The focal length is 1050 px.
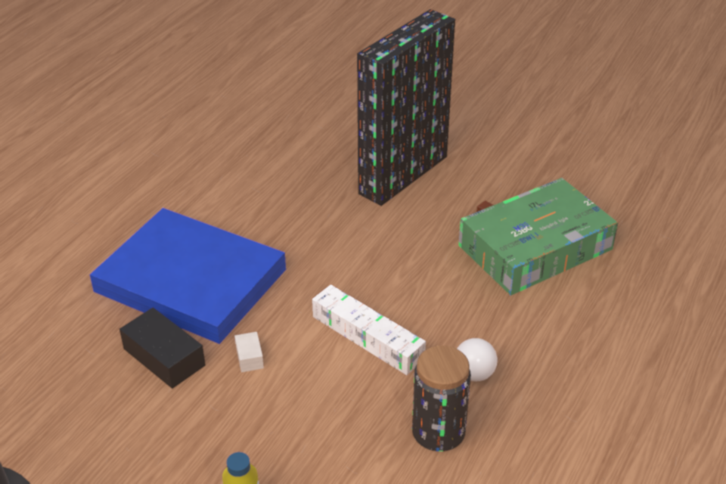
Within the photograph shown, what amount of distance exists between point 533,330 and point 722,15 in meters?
1.18

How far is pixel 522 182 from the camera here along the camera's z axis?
6.443 ft

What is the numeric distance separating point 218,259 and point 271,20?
88.7cm

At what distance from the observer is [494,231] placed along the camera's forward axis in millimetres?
1760

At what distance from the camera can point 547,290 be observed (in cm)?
174.1

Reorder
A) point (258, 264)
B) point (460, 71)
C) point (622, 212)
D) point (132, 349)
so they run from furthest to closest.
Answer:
point (460, 71) > point (622, 212) > point (258, 264) > point (132, 349)

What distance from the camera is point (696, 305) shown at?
1.71 metres

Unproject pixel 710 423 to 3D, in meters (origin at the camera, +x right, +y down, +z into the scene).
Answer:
(0.506, 0.265, 1.524)

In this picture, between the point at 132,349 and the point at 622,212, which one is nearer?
the point at 132,349

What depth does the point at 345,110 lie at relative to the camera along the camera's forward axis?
2.15m

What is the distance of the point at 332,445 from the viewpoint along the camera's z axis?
1497 mm

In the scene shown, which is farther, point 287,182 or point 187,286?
point 287,182

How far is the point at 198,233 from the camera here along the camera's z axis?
70.52 inches

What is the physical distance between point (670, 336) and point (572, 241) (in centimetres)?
22.0

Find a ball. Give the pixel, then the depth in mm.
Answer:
(479, 358), 1546 mm

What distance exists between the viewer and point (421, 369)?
55.49 inches

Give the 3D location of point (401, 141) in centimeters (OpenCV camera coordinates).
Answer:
(7.0, -17.9, 186.8)

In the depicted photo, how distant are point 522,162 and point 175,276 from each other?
71.6 cm
